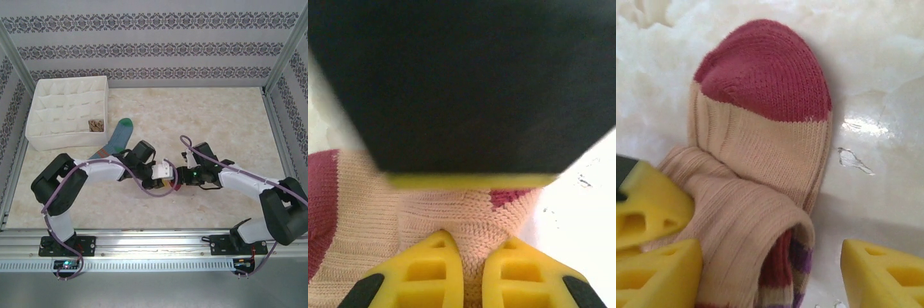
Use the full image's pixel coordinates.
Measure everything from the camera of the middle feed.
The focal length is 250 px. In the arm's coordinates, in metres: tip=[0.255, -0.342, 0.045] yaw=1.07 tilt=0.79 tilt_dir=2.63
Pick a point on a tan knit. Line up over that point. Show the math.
Tan knit: at (462, 218)
Going straight down, the gripper lands at: (472, 247)
Offset right in the image ~ -0.004 m
Offset up in the image ~ 0.009 m
Image right, in the arm's axes = (cos(yaw), sin(yaw)) = (cos(1.07), sin(1.07)) = (0.480, 0.877)
Image up, in the arm's axes = (-sin(yaw), cos(yaw)) = (-0.877, 0.480)
Move = offset right * image right + offset up * image up = -0.004 * (0.480, 0.877) + 0.009 * (-0.877, 0.480) = (-0.010, 0.001) m
Goal = tip + move = (0.255, -0.342) + (-0.010, 0.001) = (0.245, -0.341) m
Length of the move = sqrt((-0.010)**2 + 0.001**2) = 0.010 m
Lined up before moving (within 0.02 m)? 0.010 < 0.02, so yes
